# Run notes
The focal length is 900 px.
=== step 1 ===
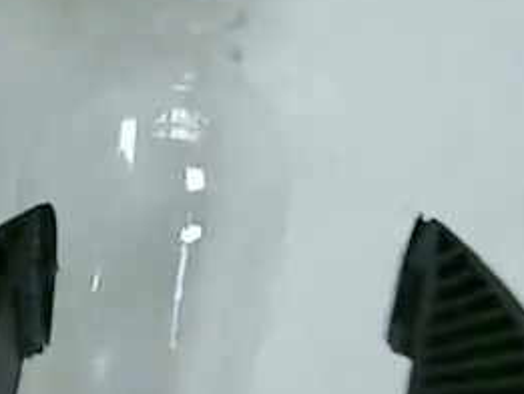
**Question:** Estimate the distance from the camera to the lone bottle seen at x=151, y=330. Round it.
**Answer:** 17cm

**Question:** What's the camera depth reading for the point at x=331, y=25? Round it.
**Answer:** 15cm

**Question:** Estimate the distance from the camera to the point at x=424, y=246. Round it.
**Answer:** 13cm

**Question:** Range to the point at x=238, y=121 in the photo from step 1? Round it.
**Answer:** 16cm

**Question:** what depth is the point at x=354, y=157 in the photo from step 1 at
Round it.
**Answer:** 16cm

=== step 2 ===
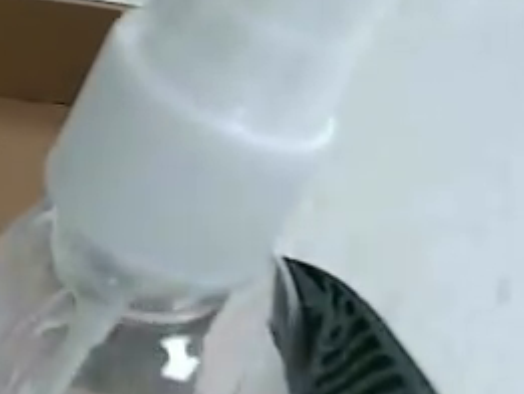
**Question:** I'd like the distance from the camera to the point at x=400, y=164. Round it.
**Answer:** 39cm

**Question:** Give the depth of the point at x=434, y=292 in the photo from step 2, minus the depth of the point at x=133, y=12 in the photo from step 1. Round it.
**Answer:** 19cm

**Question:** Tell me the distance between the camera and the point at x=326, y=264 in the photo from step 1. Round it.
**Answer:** 17cm

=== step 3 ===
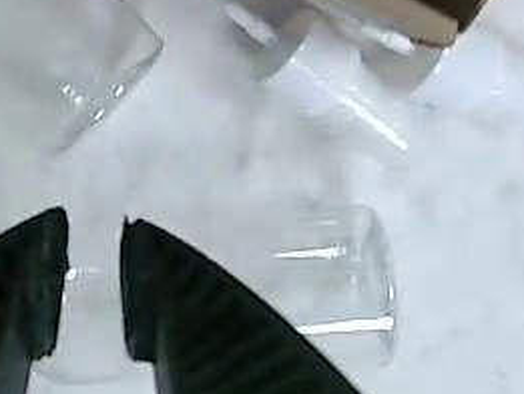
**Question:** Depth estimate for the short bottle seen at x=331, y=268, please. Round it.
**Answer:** 26cm

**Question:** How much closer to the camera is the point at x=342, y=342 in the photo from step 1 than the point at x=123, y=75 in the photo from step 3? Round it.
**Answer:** 5cm

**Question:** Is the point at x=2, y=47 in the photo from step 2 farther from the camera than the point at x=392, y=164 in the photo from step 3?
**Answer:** yes

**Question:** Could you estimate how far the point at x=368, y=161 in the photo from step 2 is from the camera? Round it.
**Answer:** 38cm

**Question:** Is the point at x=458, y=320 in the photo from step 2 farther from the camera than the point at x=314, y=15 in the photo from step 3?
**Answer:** yes

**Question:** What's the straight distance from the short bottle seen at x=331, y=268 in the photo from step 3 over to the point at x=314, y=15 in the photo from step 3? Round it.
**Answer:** 7cm

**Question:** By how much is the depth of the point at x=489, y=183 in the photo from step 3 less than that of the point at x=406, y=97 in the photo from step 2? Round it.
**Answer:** 16cm

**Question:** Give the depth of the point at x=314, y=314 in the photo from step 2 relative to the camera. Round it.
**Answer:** 12cm

